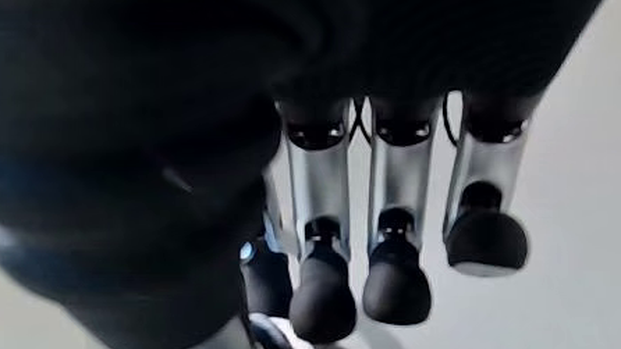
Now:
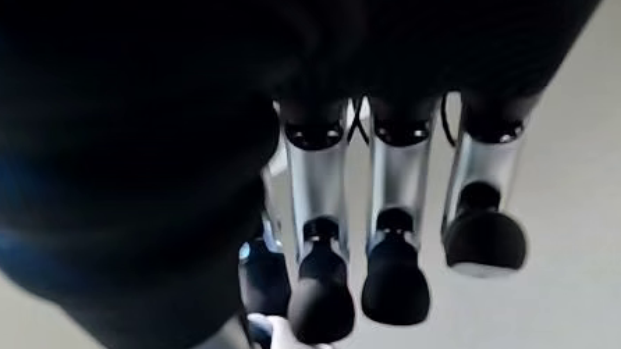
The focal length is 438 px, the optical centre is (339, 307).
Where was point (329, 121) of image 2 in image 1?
on the gripper
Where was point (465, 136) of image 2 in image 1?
on the gripper
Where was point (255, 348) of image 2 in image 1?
on the gripper
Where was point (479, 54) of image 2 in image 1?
on the gripper
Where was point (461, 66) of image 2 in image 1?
on the gripper
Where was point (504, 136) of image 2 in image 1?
on the gripper
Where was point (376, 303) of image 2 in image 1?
on the gripper
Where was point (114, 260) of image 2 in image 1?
on the gripper
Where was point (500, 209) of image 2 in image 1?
on the gripper
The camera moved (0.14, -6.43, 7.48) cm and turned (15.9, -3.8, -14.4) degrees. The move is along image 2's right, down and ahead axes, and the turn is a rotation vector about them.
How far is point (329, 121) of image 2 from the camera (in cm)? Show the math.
In image 1: it moves with the camera, so can't triangulate
Estimated depth ~ 12.1 cm
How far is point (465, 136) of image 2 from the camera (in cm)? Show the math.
In image 1: it moves with the camera, so can't triangulate
Estimated depth ~ 11.8 cm
